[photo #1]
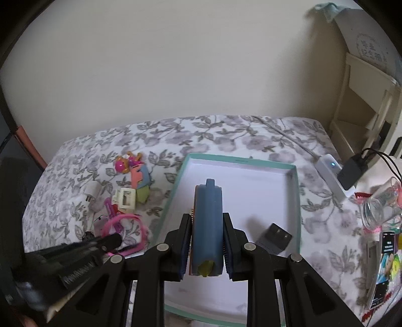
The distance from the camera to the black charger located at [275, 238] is 182 millimeters.
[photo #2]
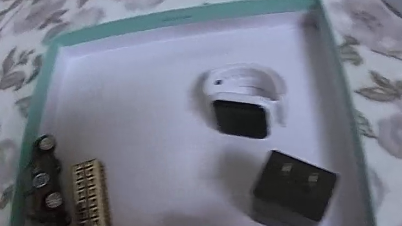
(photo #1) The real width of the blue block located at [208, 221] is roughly 21 millimeters.
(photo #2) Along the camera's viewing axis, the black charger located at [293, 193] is 159 millimeters out.
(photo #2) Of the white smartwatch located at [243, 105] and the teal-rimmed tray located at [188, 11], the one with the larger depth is the teal-rimmed tray.
